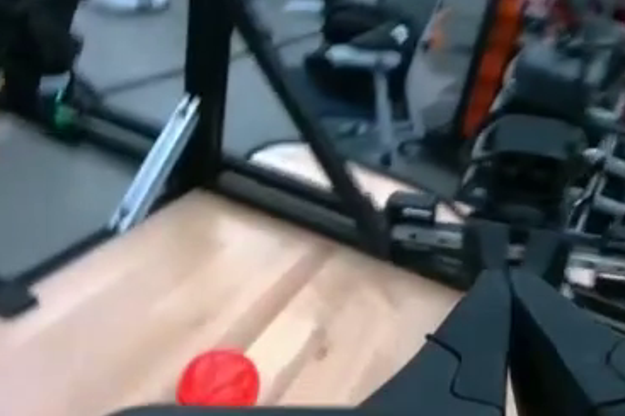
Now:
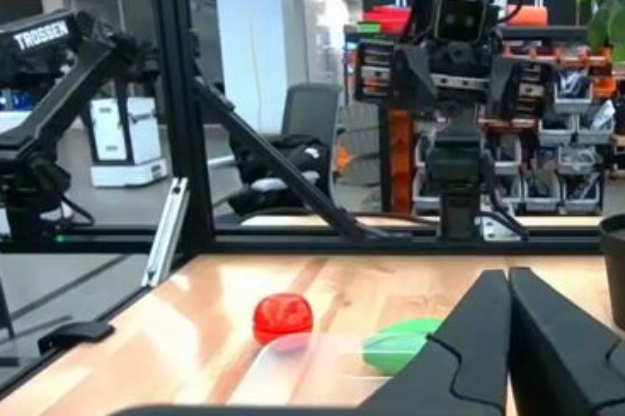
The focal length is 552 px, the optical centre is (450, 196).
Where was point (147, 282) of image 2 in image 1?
[116, 223]
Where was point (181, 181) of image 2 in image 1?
[192, 101]
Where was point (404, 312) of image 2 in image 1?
hidden
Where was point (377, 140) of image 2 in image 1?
[476, 31]
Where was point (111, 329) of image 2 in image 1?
[32, 302]
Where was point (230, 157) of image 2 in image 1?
[320, 5]
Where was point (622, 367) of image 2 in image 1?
on the gripper
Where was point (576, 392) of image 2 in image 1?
on the gripper
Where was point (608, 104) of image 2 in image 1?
out of view
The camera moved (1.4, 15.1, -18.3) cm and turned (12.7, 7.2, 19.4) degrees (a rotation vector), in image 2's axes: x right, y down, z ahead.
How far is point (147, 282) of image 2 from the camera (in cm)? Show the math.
Match in image 1: (116, 223)
Lens distortion: small
Without the rotation = (116, 223) rotated by (-12.7, -7.2, -19.4) degrees = (44, 498)
Disparity in y = 498 - 282 = 216 px
Pixels from centre = 498 - 196 = 302 px
Depth = (focal length · move down - pixels from centre · move ahead) / disparity = (552 · 15.1 - 302 · (-18.3)) / 216 = (8335.2 - (-5526.6)) / 216 = 13861.8 / 216 = 64.2 cm
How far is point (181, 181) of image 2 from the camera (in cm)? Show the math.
Match in image 1: (192, 101)
Lens distortion: small
Without the rotation = (192, 101) rotated by (-12.7, -7.2, -19.4) degrees = (104, 330)
Disparity in y = 330 - 181 = 149 px
Pixels from centre = 330 - 196 = 134 px
Depth = (focal length · move down - pixels from centre · move ahead) / disparity = (552 · 15.1 - 134 · (-18.3)) / 149 = (8335.2 - (-2452.2)) / 149 = 10787.4 / 149 = 72.4 cm
